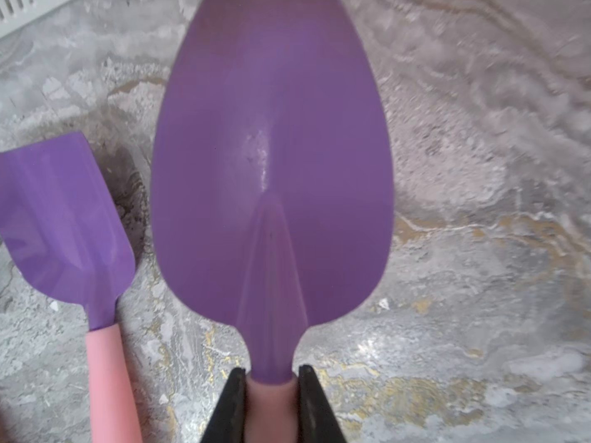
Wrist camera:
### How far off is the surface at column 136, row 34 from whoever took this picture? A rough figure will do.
0.16 m.

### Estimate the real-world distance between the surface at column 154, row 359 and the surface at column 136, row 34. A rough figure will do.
0.18 m.

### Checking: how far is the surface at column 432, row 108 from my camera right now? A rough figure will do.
0.16 m.

